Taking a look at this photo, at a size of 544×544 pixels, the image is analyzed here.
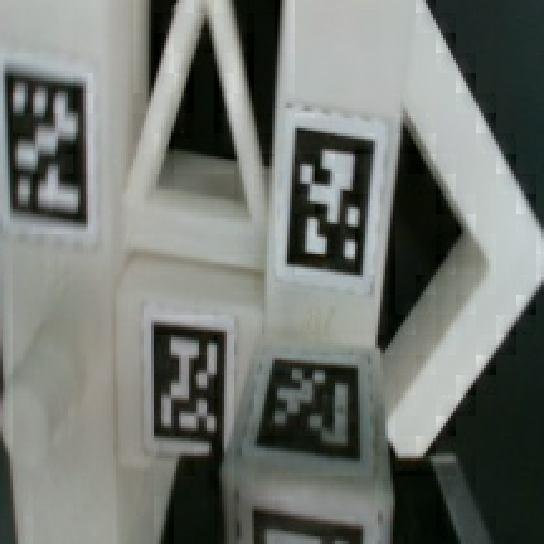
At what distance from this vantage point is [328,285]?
0.101m

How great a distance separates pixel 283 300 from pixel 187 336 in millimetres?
26

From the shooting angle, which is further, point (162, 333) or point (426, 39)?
point (426, 39)

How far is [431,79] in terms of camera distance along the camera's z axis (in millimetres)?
157

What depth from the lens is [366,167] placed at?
3.76 inches

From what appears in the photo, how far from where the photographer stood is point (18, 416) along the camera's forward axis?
3.64 inches

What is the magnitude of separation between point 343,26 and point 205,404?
0.065 metres

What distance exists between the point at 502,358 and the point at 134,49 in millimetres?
192

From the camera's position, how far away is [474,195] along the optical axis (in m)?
0.164

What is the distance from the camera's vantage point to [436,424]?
18.2 cm

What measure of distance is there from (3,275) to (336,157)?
0.281 feet

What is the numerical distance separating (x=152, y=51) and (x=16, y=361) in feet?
0.351

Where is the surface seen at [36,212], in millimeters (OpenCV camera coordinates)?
(-58, -8, 100)

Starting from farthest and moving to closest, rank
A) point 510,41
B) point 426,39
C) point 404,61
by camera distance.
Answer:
point 510,41
point 426,39
point 404,61

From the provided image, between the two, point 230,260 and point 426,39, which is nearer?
point 230,260

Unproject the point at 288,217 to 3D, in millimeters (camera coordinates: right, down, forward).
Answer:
(4, -8, 98)

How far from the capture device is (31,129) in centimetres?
9.6

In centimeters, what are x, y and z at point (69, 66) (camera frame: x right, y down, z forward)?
(-4.7, -2.7, 9.4)

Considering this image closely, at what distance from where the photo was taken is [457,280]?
0.182m

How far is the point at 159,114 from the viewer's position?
0.105 m

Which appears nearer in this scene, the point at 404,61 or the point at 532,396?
the point at 404,61

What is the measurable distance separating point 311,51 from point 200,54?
0.354 ft

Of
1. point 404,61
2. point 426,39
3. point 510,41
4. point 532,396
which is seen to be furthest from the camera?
point 532,396
